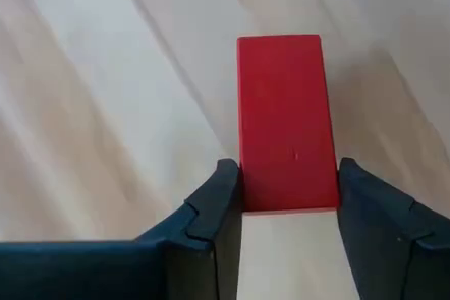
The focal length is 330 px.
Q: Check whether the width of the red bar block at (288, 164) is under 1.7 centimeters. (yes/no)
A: No
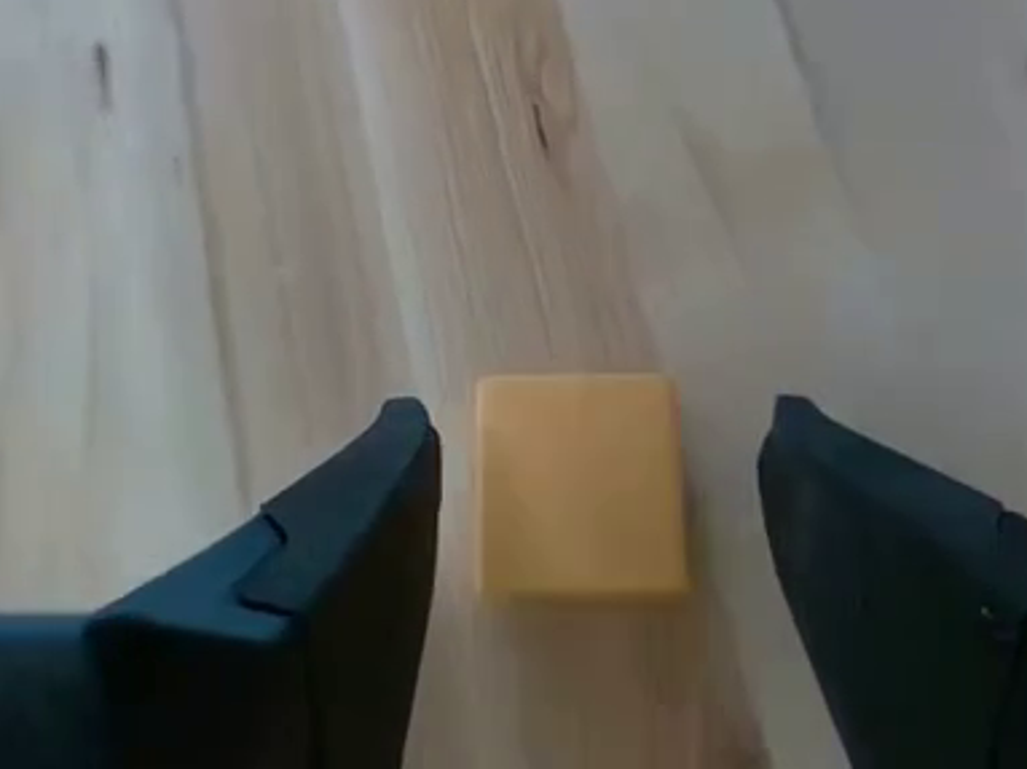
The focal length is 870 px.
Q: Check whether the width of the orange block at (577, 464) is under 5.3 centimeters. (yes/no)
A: Yes
